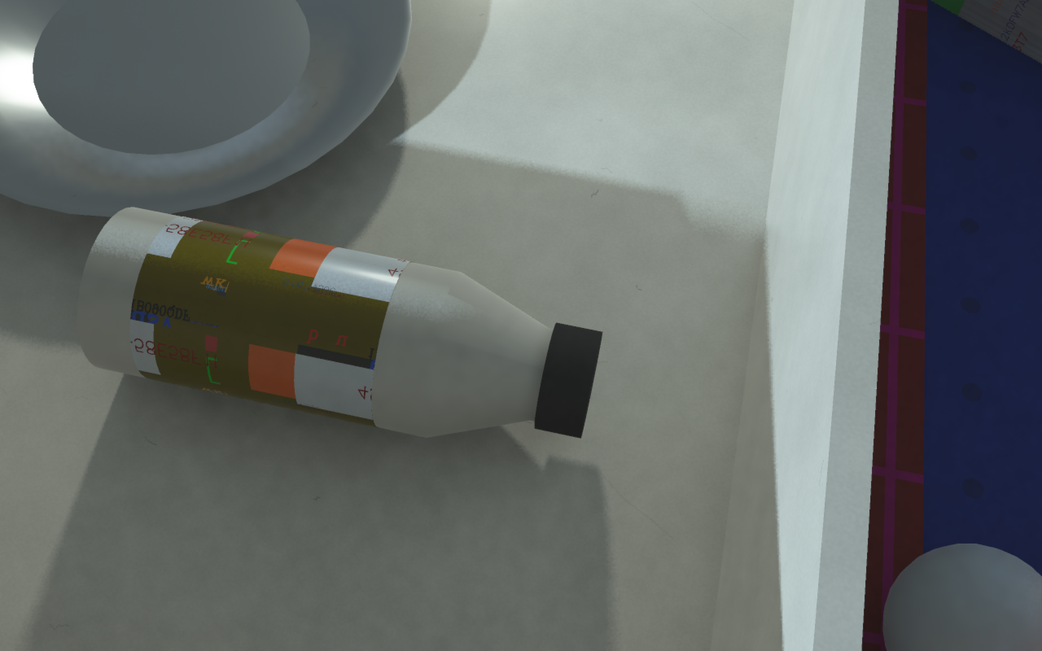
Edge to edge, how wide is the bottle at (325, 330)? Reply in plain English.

That'd be about 1.8 inches.

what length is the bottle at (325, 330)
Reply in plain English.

5.4 inches.

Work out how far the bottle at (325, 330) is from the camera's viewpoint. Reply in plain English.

Approximately 11.2 inches.

